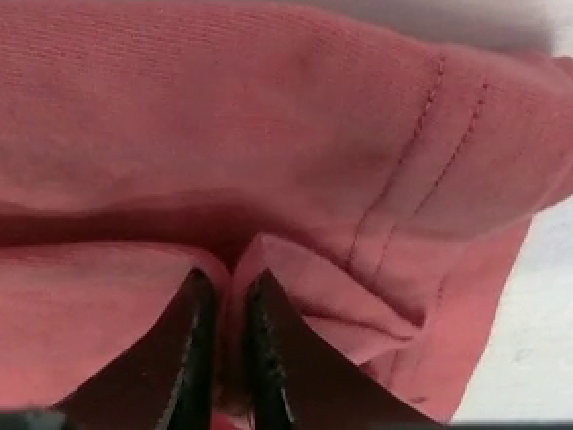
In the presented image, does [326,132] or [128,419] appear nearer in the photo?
[128,419]

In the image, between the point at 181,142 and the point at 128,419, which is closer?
the point at 128,419

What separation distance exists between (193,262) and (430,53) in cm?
5.7

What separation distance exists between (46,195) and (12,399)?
63 millimetres

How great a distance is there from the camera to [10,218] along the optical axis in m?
0.138

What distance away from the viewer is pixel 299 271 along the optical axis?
148mm

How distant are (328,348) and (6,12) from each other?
0.066 meters

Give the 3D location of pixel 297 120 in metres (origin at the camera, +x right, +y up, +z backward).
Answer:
(0.002, 0.015, -0.126)

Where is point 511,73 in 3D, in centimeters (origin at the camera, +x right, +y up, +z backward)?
(3.5, 2.2, -12.3)

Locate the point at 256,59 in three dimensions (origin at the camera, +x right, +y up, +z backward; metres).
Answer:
(-0.005, 0.024, -0.117)

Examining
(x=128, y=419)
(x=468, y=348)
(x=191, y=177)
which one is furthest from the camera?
(x=468, y=348)

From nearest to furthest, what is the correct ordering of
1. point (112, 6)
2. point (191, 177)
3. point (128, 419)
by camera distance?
point (128, 419) < point (112, 6) < point (191, 177)

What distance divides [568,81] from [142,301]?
87 millimetres

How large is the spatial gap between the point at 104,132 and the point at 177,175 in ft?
0.053

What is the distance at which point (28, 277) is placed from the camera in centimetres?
14.5

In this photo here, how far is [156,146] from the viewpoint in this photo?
0.418ft

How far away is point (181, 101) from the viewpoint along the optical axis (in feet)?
0.397

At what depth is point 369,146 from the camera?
0.428ft

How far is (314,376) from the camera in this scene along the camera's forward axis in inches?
3.76

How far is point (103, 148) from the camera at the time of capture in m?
0.126

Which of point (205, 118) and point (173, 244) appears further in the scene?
point (173, 244)

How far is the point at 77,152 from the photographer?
12.6 centimetres

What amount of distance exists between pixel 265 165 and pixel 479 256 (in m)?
0.053
